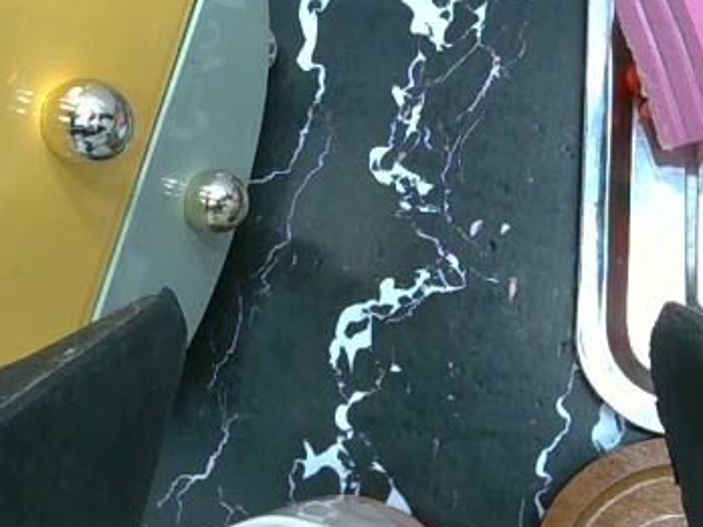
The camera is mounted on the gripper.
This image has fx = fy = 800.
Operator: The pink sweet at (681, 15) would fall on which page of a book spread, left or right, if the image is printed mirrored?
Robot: left
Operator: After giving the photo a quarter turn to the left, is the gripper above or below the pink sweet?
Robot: below
